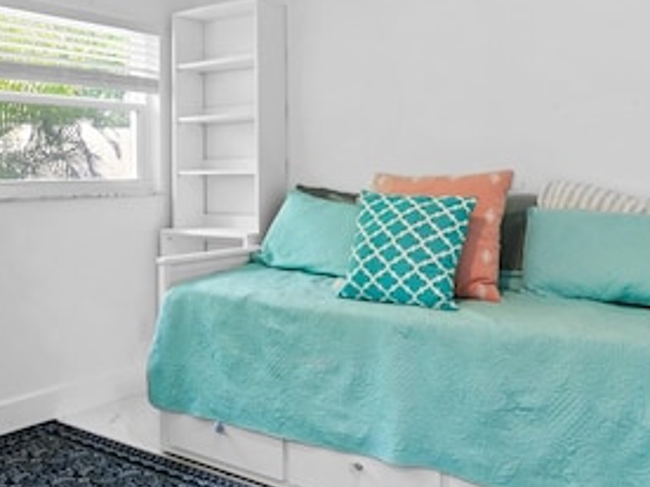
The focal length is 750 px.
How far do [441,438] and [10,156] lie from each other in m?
2.12

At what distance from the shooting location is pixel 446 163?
3254mm

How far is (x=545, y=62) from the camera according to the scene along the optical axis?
3.00 meters

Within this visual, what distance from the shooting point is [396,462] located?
2.32 metres

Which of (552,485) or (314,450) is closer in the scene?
(552,485)

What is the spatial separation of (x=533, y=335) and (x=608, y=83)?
123 centimetres

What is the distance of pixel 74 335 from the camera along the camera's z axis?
338cm

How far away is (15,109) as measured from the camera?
3.12 metres

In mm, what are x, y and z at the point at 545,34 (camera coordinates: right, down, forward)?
(860, -833, 2988)

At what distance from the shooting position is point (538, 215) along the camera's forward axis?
108 inches

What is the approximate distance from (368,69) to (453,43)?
416 mm

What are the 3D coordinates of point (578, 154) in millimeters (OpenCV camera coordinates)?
(957, -352, 2960)

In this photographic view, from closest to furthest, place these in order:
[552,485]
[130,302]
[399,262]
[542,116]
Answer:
[552,485] → [399,262] → [542,116] → [130,302]

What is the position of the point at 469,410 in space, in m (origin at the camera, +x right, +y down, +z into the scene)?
(0.39, 0.46, 2.21)

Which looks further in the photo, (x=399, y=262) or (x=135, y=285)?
(x=135, y=285)

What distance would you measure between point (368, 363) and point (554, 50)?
4.86ft

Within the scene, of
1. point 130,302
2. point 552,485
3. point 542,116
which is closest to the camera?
point 552,485

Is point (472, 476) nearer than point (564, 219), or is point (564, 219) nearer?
point (472, 476)

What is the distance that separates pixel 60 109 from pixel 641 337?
8.39 feet

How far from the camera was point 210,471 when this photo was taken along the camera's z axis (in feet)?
9.02

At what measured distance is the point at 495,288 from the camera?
259cm

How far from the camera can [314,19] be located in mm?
3557

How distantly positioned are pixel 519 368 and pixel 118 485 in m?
1.40
